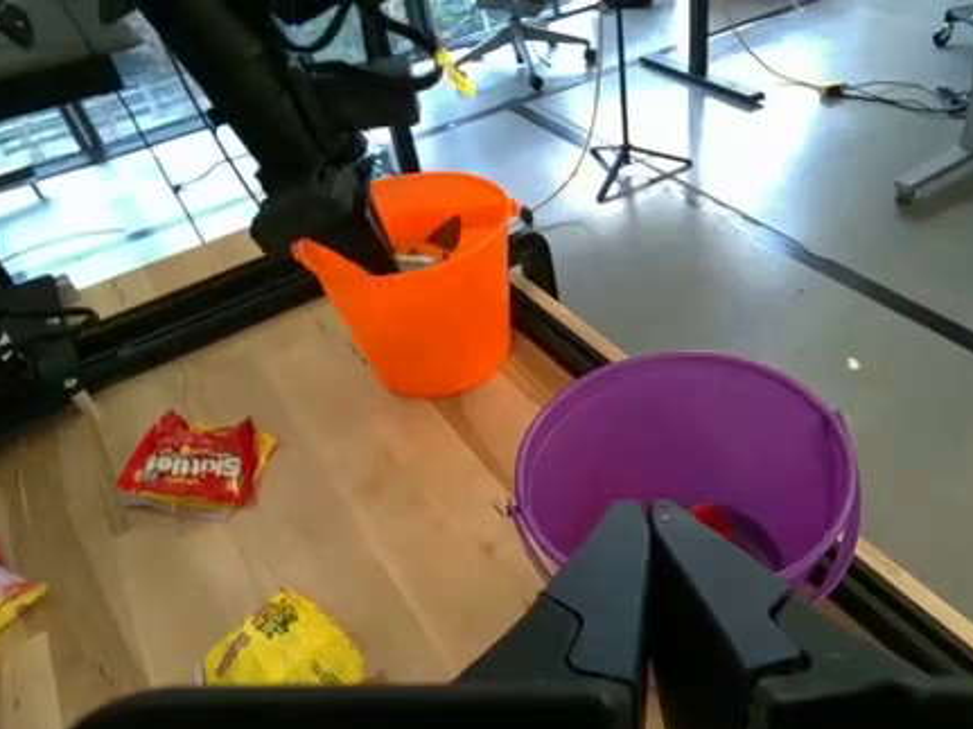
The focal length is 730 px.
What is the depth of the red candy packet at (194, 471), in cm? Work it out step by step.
Actual size ≈ 5.8 cm
Opposite edges: (190, 511), (200, 428)
Size in pixels = sqrt((200 - 190)^2 + (511 - 428)^2) = 84 px
Distance from the camera = focal length * actual size / size in pixels = 730 * 5.8 / 84 = 50.4 cm
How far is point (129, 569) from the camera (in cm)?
44.8
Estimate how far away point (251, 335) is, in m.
0.622
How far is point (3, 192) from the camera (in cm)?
295.8
